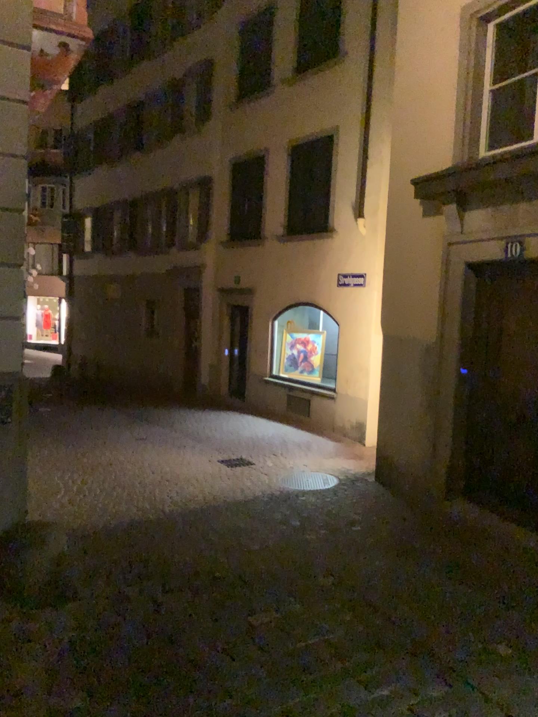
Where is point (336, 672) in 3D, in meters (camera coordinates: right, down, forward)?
(0.33, 1.54, 2.88)

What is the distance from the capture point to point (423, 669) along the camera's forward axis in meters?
2.93

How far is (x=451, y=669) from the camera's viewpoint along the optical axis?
2.94 metres

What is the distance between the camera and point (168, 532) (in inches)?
189

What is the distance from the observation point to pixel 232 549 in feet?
14.8

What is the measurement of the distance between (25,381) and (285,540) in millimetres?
2312

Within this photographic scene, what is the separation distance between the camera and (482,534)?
482 cm

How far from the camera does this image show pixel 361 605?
360 cm

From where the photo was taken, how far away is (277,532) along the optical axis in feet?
15.9

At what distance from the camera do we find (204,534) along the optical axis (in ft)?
15.7

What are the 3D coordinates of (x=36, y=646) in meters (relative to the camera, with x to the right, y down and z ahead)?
(-1.17, 1.49, 3.02)

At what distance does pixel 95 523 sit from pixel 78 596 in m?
1.33

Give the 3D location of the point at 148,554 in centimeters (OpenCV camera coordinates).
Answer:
(-87, 149, 437)

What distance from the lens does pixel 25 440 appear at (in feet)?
11.9

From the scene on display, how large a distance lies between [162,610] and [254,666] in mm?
813
